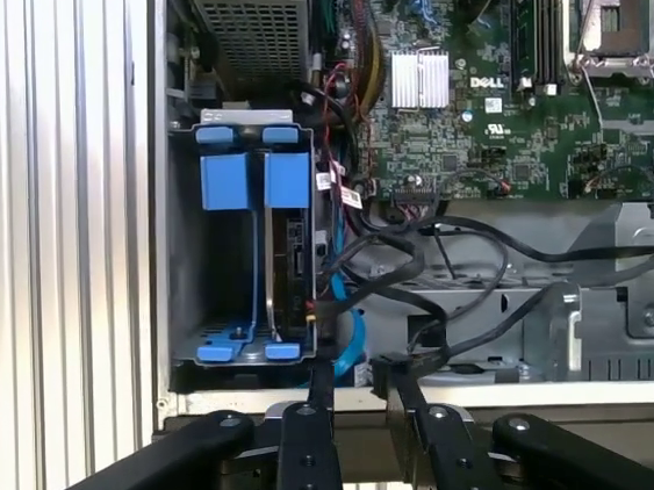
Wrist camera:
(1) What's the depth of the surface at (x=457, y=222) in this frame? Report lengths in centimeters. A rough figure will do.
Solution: Close to 36 cm.
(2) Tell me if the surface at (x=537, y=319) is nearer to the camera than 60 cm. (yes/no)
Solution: yes
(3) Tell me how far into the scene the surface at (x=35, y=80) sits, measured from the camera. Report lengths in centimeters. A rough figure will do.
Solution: The surface at (x=35, y=80) sits about 36 cm away.
